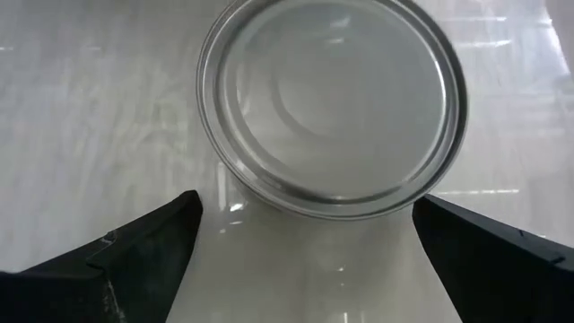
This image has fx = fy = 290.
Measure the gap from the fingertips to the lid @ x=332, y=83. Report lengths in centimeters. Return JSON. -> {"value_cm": 5}
